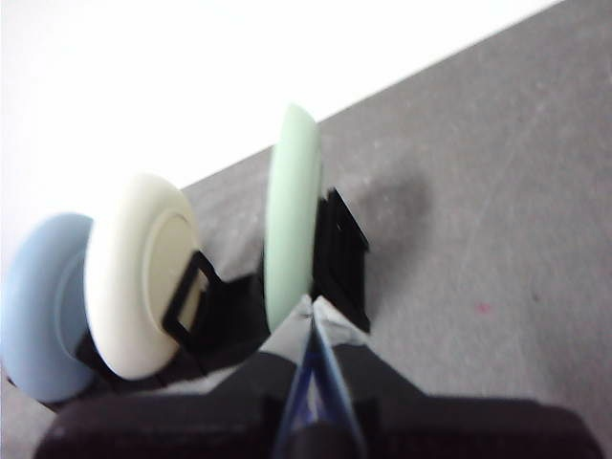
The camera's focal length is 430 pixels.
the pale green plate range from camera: 28.5cm
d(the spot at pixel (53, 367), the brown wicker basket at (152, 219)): no brown wicker basket visible
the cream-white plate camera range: 36.2cm
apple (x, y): no apple in view
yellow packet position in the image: not in the image
